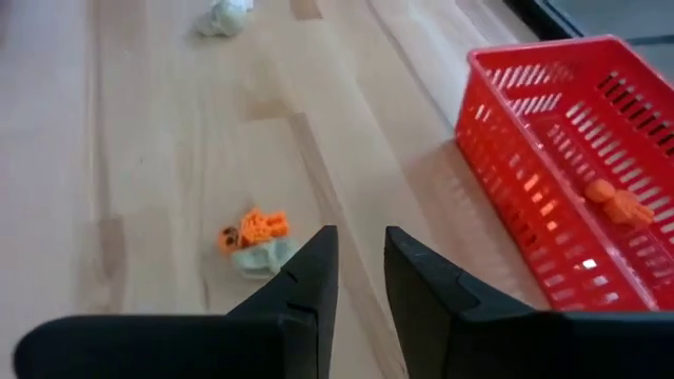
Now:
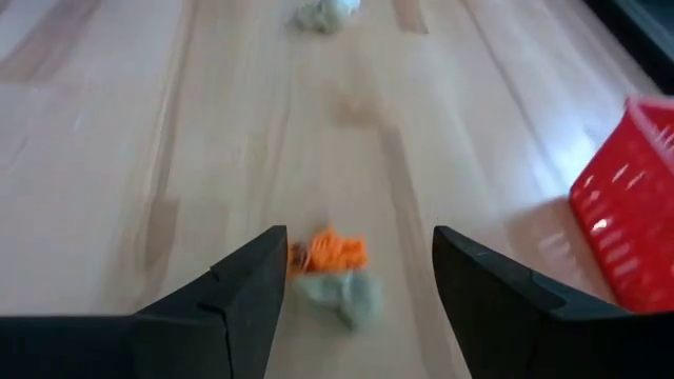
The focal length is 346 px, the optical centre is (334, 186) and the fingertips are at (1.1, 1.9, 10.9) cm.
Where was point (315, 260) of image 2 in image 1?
[246, 238]
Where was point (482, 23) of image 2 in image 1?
out of view
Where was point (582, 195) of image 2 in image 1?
[462, 134]
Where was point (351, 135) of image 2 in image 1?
[263, 126]
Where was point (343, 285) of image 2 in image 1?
[269, 251]
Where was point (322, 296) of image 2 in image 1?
[254, 263]
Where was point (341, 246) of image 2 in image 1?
[266, 222]
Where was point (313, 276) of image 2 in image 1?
[245, 250]
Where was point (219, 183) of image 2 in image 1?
[156, 192]
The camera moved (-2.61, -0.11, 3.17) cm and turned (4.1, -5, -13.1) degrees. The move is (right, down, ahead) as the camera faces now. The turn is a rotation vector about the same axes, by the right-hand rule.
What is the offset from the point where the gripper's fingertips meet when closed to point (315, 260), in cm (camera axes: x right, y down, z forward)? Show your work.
Match in image 1: (246, 238)
Lens distortion: small
Corrected for the turn = (246, 238) rotated by (-4.1, 5, 13.1) degrees = (264, 244)
Parallax in x = 264 - 315 = -51 px
Pixels from centre = 264 - 334 = -70 px
Depth = (focal length * move right - pixels from centre * move ahead) / parallax = (346 * (-2.61) - (-70) * 3.17) / (-51) = (-903.06 - (-221.9)) / (-51) = -681.16 / (-51) = 13.4 cm
Right of the camera = (x - centre x) * depth / focal length = (315 - 334) * 13.4 / 346 = -0.7 cm
Down from the camera = (y - centre y) * depth / focal length = (260 - 186) * 13.4 / 346 = 2.9 cm
From the fingertips = (right, down, depth) - fingertips = (-0.7, 2.9, 13.4) - (1.1, 1.9, 10.9) = (-1.8, 1.0, 2.5) cm
Between the fingers? no
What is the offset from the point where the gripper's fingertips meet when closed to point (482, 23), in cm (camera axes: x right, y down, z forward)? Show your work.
Match in image 1: out of view, so can't triangulate
Depth ≈ 27.7 cm
Right of the camera ≈ 12.0 cm
Down from the camera ≈ -13.2 cm
From the fingertips = (right, down, depth) - fingertips = (12.0, -13.2, 27.7) - (1.1, 1.9, 10.9) = (10.9, -15.1, 16.8) cm
Between the fingers? no
